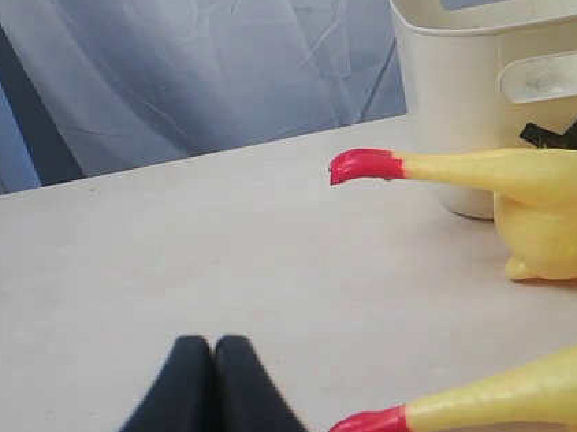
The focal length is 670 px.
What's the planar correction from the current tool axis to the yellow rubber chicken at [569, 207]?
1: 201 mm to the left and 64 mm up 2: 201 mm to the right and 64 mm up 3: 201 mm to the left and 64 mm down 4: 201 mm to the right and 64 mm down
4
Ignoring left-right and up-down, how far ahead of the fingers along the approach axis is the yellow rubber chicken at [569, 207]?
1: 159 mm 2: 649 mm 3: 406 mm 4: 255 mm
4
